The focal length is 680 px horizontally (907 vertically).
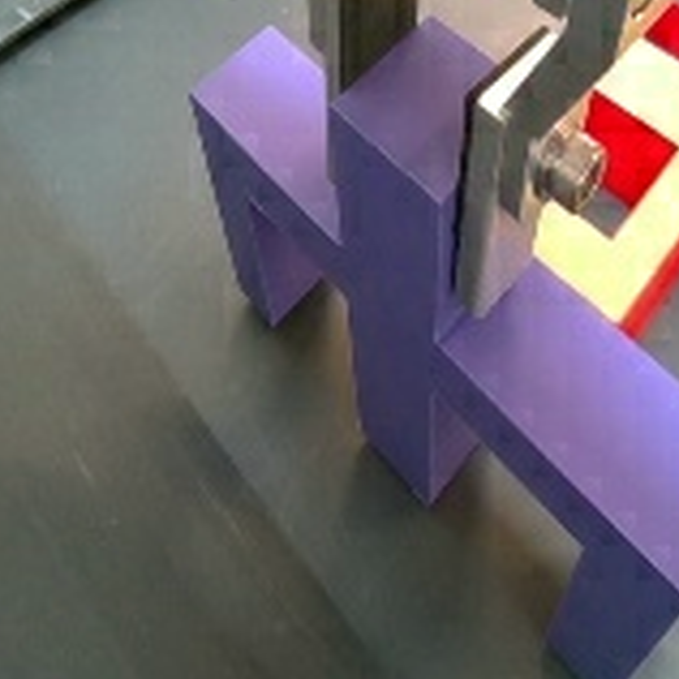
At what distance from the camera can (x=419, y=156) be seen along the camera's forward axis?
129 mm

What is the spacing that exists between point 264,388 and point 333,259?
60mm

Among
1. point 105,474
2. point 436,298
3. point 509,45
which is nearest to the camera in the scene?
point 436,298

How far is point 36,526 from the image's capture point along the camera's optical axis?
14.6cm

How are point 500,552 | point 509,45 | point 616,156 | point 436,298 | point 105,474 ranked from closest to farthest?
point 436,298 → point 105,474 → point 500,552 → point 616,156 → point 509,45

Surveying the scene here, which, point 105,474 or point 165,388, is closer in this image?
point 105,474

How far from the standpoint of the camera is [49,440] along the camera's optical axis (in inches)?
6.67

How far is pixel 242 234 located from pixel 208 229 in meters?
0.041

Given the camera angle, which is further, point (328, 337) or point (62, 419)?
point (328, 337)

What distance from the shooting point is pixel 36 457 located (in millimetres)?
162

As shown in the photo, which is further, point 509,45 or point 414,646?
point 509,45

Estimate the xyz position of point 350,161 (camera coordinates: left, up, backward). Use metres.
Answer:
(-0.003, 0.029, -0.148)

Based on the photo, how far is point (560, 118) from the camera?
10.6cm

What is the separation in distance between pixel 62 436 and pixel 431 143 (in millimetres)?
107

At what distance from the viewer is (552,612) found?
0.613ft

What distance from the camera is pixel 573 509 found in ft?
0.477

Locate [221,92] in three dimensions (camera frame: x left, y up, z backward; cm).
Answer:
(3.5, 5.6, -20.4)

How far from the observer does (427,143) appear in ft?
0.431

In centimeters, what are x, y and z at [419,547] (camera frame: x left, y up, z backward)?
(-2.4, -4.7, -19.9)

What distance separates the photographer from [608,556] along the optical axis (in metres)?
0.143

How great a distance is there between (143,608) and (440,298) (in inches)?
3.21

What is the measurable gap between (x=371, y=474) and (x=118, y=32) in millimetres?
217

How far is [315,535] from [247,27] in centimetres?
19.6
